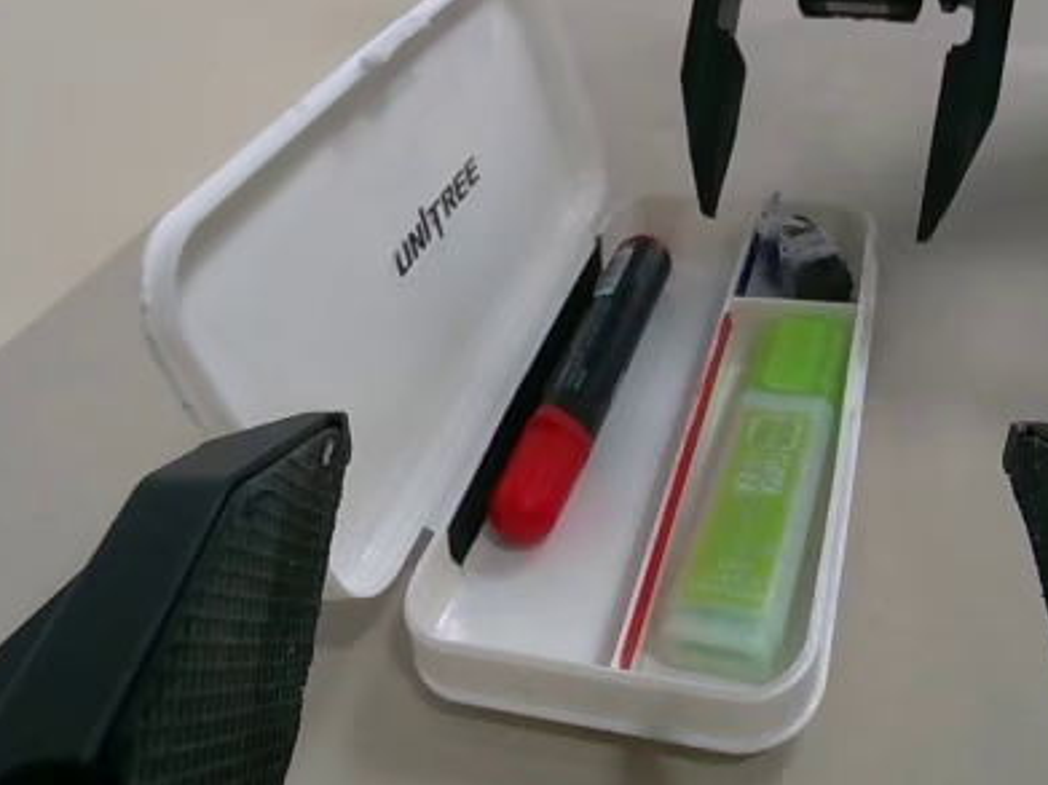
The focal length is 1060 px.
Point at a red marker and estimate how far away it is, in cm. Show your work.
Pixel: (582, 389)
Opposite edges: (552, 378), (610, 407)
Span in pixels = sqrt((610 - 552)^2 + (407 - 378)^2) = 65 px
Physical span: about 1.7 cm
Distance from the camera = focal length * physical span / span in pixels = 1060 * 1.7 / 65 = 27.7 cm
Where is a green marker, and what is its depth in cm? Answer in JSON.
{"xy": [754, 494], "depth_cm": 25.3}
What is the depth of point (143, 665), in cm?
6.1
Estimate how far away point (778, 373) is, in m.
0.286
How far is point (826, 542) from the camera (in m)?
0.230
